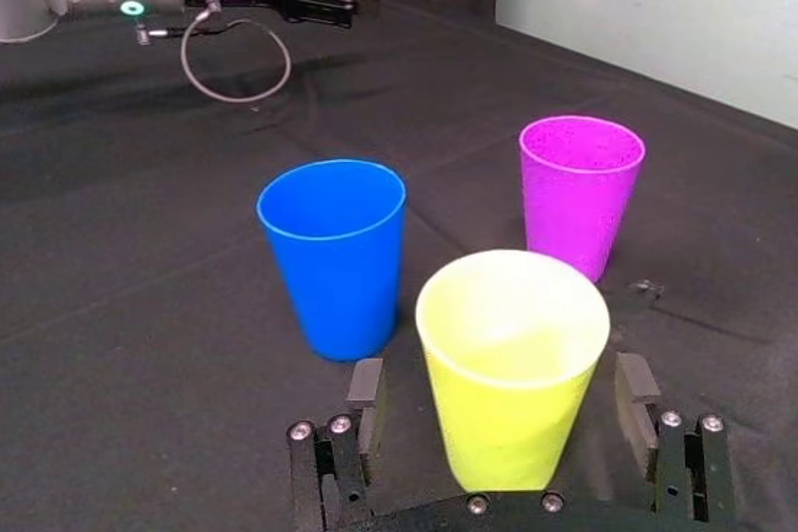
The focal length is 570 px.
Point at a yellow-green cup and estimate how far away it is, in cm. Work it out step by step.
Location: (511, 321)
Edge pixels: (496, 250), (549, 479)
Span in the image = sqrt((549 - 496)^2 + (479 - 250)^2) = 235 px
Physical span: about 8.9 cm
Distance = focal length * physical span / span in the image = 570 * 8.9 / 235 = 21.6 cm
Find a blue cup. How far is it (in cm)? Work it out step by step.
Location: (331, 214)
Edge pixels: (319, 354), (334, 161)
Span in the image = sqrt((334 - 319)^2 + (354 - 161)^2) = 194 px
Physical span: about 9.3 cm
Distance = focal length * physical span / span in the image = 570 * 9.3 / 194 = 27.3 cm
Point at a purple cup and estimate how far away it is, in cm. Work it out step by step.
Location: (578, 224)
Edge pixels: (522, 173), (625, 209)
Span in the image = sqrt((625 - 522)^2 + (209 - 173)^2) = 109 px
Physical span: about 5.5 cm
Distance = focal length * physical span / span in the image = 570 * 5.5 / 109 = 28.8 cm
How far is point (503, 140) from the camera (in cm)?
47.1
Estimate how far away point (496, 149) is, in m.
0.458
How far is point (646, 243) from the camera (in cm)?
35.5
